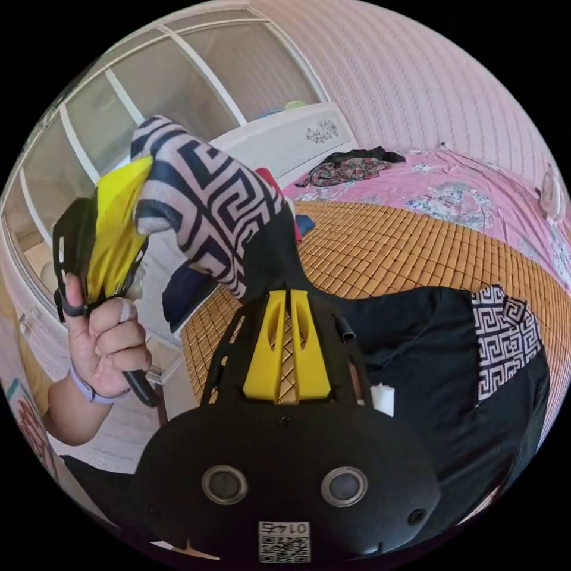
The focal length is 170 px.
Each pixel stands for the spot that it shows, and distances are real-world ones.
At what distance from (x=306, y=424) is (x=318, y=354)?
0.110 feet

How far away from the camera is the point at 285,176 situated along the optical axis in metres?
0.931

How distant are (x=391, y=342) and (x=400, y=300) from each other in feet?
0.261

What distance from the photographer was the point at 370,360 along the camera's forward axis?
0.719 feet

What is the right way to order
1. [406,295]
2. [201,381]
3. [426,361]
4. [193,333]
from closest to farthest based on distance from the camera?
1. [426,361]
2. [406,295]
3. [201,381]
4. [193,333]

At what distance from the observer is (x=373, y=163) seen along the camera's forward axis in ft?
2.107

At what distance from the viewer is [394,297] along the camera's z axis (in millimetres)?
257

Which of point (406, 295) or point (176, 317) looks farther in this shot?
point (176, 317)

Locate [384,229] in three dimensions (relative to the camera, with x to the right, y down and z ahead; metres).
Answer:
(0.277, -0.167, 0.390)

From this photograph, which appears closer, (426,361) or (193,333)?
(426,361)

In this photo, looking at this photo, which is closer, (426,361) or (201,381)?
(426,361)

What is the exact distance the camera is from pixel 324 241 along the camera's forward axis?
1.553 ft

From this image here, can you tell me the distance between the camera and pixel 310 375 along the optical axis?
0.064 meters

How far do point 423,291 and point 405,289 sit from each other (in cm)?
3.6

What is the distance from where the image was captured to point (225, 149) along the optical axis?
686mm

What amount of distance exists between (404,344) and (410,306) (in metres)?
0.072

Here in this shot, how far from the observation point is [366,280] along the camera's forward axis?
1.068 feet

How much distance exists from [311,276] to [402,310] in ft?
0.731

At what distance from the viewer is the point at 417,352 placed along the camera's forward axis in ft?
0.636

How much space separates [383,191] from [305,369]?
73.0 centimetres

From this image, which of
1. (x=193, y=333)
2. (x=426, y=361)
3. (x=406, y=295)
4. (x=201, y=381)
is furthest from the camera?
(x=193, y=333)

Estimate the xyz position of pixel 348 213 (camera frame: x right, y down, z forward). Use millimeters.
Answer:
(225, -269, 518)

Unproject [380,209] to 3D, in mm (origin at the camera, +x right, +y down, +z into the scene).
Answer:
(317, -265, 454)
